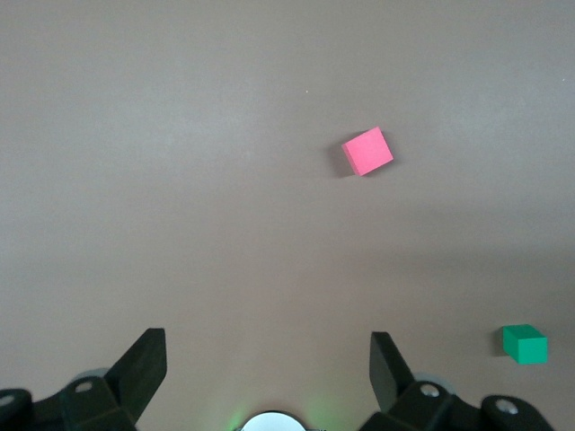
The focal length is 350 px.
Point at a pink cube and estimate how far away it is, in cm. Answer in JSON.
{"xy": [368, 153], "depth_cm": 56.4}
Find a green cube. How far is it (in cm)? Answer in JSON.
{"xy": [524, 341], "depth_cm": 61.8}
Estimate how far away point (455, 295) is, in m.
0.660
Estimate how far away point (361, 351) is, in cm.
69.0
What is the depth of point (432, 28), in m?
0.582
